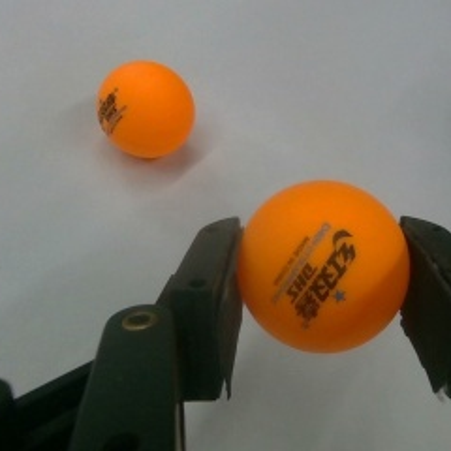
The distance between the lens and the ball at pixel (322, 269) is seventy millimetres.
The ball at pixel (322, 269) measures thirty-three millimetres across.
